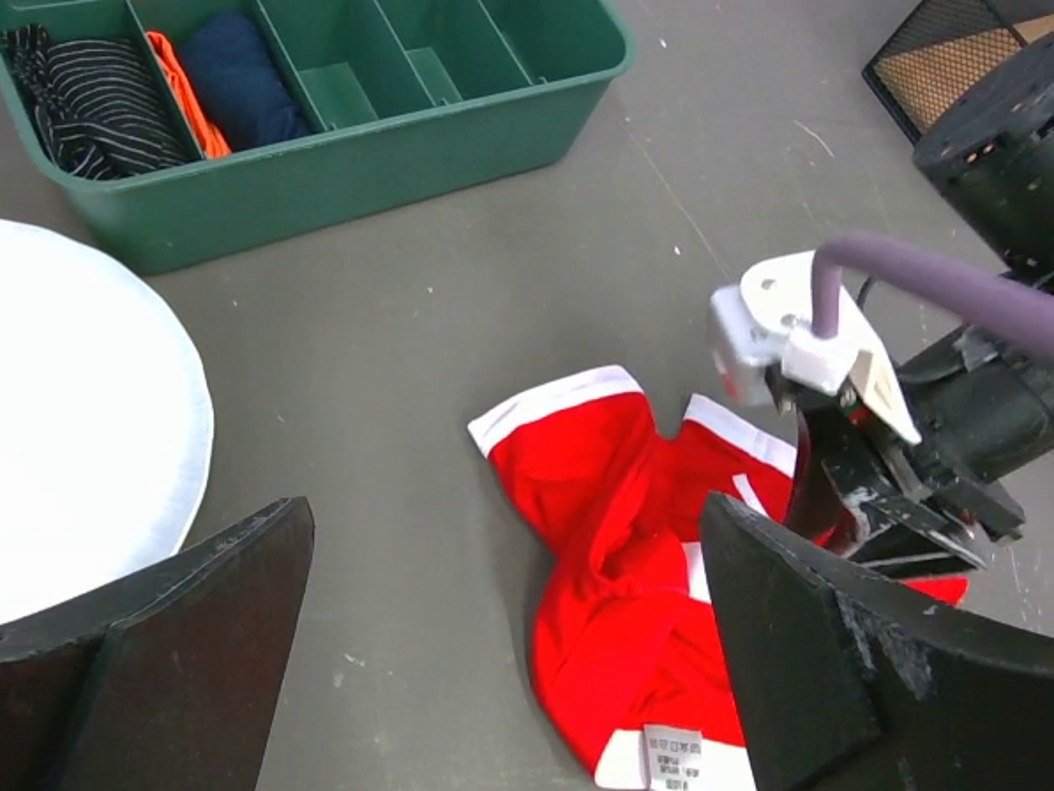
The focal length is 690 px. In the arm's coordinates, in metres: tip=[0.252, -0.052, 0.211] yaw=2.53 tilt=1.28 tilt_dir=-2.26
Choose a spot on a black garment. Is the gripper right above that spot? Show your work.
Black garment: pixel (97, 113)
Going straight down, the gripper lands at: (401, 624)
Gap right in the image ≈ -0.158 m
Gap up in the image ≈ 0.204 m
Image right, in the arm's axes = (cos(yaw), sin(yaw)) = (cos(2.53), sin(2.53)) = (-0.819, 0.574)
Image up, in the arm's axes = (-sin(yaw), cos(yaw)) = (-0.574, -0.819)
Move = gap right × image right + gap up × image up = -0.158 × (-0.819, 0.574) + 0.204 × (-0.574, -0.819) = (0.012, -0.258) m
New position = tip + move = (0.252, -0.052) + (0.012, -0.258) = (0.264, -0.310) m
Length of the move = √(0.012² + (-0.258)²) = 0.258 m
Lined up (within 0.02 m)? 0.258 ≥ 0.02, so no
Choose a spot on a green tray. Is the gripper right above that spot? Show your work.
Green tray: pixel (396, 92)
Going straight down, the gripper lands at: (401, 624)
Gap right in the image ≈ -0.027 m
Gap up in the image ≈ 0.281 m
Image right, in the arm's axes = (cos(yaw), sin(yaw)) = (cos(2.53), sin(2.53)) = (-0.819, 0.574)
Image up, in the arm's axes = (-sin(yaw), cos(yaw)) = (-0.574, -0.819)
Move = gap right × image right + gap up × image up = -0.027 × (-0.819, 0.574) + 0.281 × (-0.574, -0.819) = (-0.139, -0.246) m
New position = tip + move = (0.252, -0.052) + (-0.139, -0.246) = (0.113, -0.298) m
Length of the move = √((-0.139)² + (-0.246)²) = 0.283 m
Lined up (within 0.02 m)? 0.283 ≥ 0.02, so no
